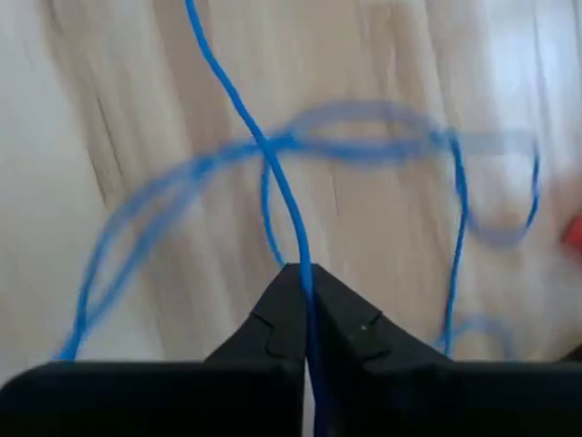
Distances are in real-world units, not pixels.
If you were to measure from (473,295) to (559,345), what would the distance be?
9.0 centimetres

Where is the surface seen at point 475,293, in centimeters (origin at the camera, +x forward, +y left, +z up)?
(21.3, -9.9, -4.0)

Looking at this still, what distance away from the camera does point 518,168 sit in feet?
0.739

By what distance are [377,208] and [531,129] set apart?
0.398 ft

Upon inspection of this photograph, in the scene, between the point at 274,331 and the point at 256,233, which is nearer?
the point at 274,331

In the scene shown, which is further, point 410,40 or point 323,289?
point 410,40

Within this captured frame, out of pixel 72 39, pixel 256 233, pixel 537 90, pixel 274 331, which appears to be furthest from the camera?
pixel 537 90

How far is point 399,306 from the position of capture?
0.188 metres

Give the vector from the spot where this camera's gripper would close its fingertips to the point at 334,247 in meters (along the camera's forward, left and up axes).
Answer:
(0.059, -0.014, 0.005)

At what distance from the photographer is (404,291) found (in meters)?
0.189

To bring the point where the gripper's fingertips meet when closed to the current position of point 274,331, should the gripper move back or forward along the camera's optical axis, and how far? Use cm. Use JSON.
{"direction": "back", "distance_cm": 4.5}

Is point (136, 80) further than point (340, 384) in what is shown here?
Yes

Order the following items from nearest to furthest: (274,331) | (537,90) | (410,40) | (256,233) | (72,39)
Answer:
1. (274,331)
2. (72,39)
3. (256,233)
4. (410,40)
5. (537,90)

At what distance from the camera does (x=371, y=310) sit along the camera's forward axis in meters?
0.075

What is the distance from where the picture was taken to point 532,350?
0.239 meters

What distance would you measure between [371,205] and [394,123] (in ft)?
0.133

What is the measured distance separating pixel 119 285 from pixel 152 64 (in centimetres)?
7.8

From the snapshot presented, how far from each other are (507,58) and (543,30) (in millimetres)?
39

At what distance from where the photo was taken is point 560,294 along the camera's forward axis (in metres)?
0.249

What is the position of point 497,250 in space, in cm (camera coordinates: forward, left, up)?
(22.0, -11.5, -1.8)

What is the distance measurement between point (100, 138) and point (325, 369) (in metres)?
0.101

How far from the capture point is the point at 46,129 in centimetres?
11.8

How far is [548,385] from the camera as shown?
0.034 m

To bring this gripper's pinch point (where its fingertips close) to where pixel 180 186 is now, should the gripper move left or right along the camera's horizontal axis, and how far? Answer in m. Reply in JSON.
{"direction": "left", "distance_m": 0.045}

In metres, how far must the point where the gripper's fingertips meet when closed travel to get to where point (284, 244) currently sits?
0.049

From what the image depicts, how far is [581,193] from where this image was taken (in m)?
0.257

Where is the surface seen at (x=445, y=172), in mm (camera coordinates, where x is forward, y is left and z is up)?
(199, -78, 23)
